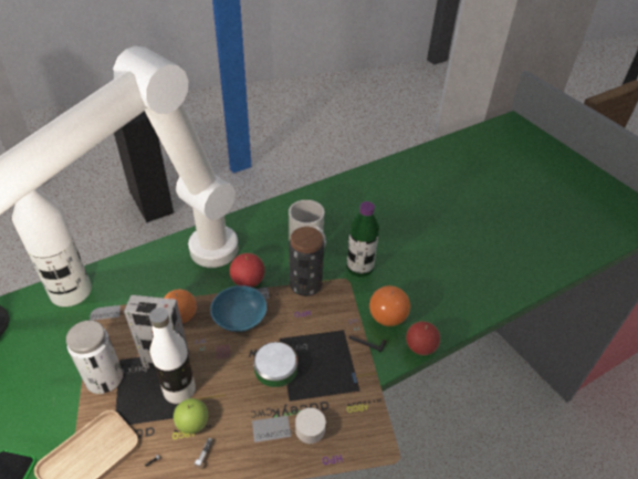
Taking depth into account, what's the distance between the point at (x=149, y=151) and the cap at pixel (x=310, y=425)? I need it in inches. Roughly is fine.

69 inches

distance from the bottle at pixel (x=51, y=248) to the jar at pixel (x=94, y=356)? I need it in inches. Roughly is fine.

10 inches

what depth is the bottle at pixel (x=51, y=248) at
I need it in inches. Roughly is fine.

43 inches

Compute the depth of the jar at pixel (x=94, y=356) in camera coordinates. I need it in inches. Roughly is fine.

38 inches

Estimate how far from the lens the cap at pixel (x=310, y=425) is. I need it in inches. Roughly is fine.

39 inches

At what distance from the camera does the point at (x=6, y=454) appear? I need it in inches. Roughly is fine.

38 inches

